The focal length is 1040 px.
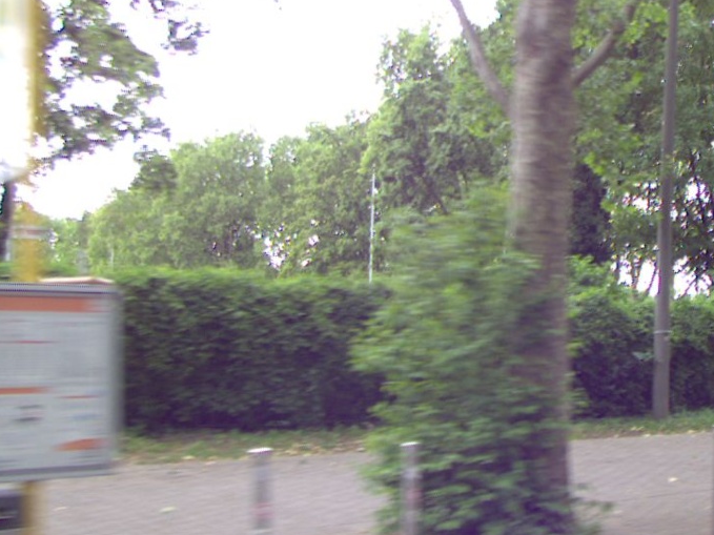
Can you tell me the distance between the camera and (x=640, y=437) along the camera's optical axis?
15.7m

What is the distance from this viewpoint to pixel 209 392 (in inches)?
589

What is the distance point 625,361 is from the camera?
19.7 meters

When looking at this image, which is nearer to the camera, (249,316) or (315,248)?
(249,316)

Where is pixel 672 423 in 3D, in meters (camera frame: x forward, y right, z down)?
(18.11, 5.63, 2.64)

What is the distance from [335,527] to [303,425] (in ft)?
23.2

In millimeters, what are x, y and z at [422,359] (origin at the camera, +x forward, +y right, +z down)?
(7570, 483, 651)

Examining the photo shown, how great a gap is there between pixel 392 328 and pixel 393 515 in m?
1.39

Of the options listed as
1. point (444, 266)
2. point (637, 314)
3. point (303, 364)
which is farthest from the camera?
point (637, 314)

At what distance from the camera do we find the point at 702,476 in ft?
37.3

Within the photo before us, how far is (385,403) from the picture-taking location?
299 inches

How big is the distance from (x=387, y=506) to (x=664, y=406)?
538 inches

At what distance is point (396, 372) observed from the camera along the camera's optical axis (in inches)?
302

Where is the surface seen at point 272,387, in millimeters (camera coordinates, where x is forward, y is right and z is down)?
(15248, -1214, 1683)

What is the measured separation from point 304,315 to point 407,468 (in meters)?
8.70

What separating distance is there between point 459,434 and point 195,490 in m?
3.71

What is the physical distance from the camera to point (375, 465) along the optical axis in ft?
24.3

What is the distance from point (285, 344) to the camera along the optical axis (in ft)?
49.9

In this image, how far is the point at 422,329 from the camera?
24.8ft

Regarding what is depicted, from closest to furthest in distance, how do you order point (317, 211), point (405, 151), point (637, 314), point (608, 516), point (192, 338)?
1. point (608, 516)
2. point (192, 338)
3. point (637, 314)
4. point (405, 151)
5. point (317, 211)

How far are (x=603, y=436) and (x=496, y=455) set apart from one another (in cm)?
939

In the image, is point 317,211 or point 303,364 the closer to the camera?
point 303,364

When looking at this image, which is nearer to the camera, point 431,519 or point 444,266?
point 444,266
